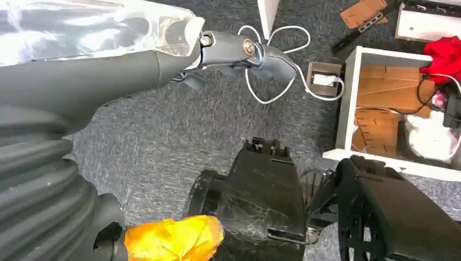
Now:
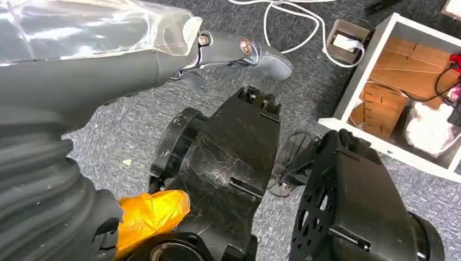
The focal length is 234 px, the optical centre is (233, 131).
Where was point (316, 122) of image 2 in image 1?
[321, 157]
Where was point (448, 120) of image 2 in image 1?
[443, 124]
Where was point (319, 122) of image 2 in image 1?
[324, 156]
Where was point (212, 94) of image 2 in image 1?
[213, 155]
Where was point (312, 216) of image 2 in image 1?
[359, 252]
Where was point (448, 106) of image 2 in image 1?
[437, 112]
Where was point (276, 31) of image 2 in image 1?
[259, 84]
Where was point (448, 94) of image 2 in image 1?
[432, 102]
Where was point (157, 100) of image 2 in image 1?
[162, 174]
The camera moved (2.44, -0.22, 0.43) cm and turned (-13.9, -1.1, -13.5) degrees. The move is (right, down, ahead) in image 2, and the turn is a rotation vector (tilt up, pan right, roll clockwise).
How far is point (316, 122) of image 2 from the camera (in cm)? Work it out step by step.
Match in image 1: (321, 157)
Lens distortion: small
Corrected for the turn = (321, 157) rotated by (13.9, 1.1, 13.5) degrees = (324, 121)
Parallax in x = 324 - 316 = 8 px, too small to triangulate
Depth ≈ 72.6 cm
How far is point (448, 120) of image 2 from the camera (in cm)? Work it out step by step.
Match in image 1: (443, 124)
Lens distortion: small
Corrected for the turn = (443, 124) rotated by (13.9, 1.1, 13.5) degrees = (456, 118)
Parallax in x = 456 - 448 = 8 px, too small to triangulate
Depth ≈ 57.9 cm
